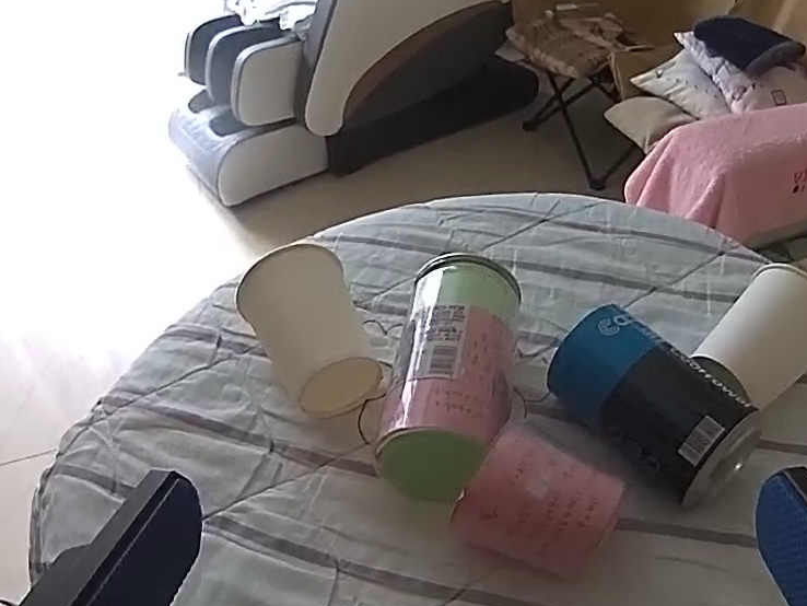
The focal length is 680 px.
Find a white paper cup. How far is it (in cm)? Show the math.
Position in the image: (297, 303)
Edges: (270, 253), (360, 405)
Apparent span = sqrt((360 - 270)^2 + (405 - 253)^2) = 177 px
Physical span: about 10.7 cm
Depth = focal length * physical span / apparent span = 680 * 10.7 / 177 = 41.1 cm
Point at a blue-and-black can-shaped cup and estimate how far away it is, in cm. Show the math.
Position in the image: (619, 372)
Edges: (617, 447), (688, 358)
Apparent span = sqrt((688 - 617)^2 + (447 - 358)^2) = 114 px
Physical span: about 6.0 cm
Depth = focal length * physical span / apparent span = 680 * 6.0 / 114 = 35.8 cm
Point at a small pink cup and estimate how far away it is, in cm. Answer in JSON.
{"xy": [534, 505], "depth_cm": 28.9}
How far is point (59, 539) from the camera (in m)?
0.315
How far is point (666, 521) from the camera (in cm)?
33.3
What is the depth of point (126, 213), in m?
1.818
